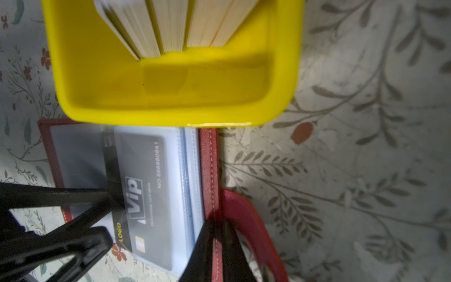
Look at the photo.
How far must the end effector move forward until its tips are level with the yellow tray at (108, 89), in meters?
0.022 m
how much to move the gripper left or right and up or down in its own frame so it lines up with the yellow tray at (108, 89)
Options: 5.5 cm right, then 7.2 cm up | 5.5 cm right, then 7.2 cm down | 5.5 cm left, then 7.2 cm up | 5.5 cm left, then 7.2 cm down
5.5 cm left, then 7.2 cm up
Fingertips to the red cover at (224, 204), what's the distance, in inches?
0.6 in
